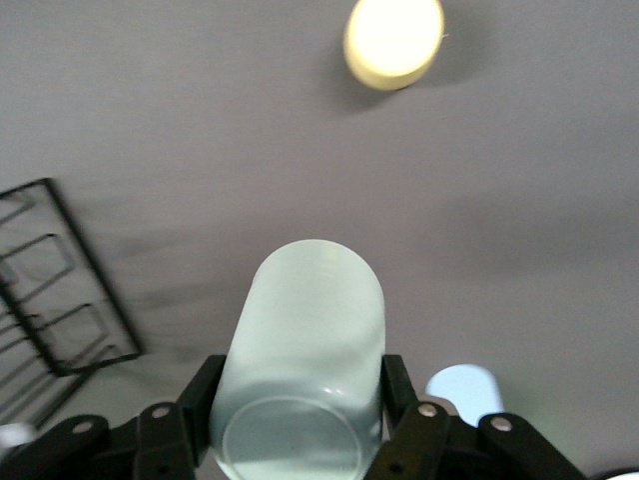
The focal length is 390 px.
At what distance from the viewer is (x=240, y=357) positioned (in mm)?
132

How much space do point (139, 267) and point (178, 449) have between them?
0.37 m

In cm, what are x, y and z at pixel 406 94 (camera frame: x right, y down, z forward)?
(7.3, -12.6, 32.9)

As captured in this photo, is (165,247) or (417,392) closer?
(165,247)

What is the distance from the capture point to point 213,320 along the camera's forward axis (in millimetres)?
436

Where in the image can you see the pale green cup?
[305, 370]

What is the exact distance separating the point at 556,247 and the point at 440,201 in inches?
4.83

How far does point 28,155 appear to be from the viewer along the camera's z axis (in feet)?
1.25

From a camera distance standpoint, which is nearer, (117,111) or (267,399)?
(267,399)

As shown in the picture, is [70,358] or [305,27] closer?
[305,27]

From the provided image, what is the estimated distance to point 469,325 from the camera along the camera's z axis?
410 millimetres

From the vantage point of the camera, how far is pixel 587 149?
33.3cm

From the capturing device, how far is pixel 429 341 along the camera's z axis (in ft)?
1.38

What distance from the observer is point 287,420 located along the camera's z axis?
0.388ft

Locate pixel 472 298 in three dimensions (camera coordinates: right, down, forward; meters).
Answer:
(0.156, 0.059, 0.398)

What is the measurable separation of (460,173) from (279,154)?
6.59 inches

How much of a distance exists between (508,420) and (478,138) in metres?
0.28

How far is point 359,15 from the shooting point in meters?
0.24
